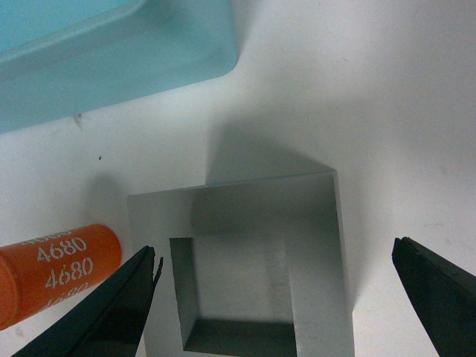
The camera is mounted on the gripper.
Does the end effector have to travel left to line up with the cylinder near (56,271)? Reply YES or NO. YES
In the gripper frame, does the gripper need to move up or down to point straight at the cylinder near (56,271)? down
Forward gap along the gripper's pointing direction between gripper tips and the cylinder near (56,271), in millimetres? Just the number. 53
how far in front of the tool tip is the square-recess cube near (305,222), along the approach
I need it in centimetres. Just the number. 1
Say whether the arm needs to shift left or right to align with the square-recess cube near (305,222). right
